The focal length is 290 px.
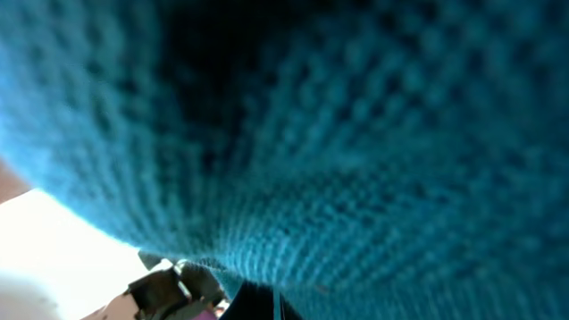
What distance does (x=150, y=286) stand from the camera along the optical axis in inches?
16.19

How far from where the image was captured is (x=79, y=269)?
1166 mm

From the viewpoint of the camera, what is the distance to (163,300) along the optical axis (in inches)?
15.49

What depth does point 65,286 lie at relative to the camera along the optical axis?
1.151m
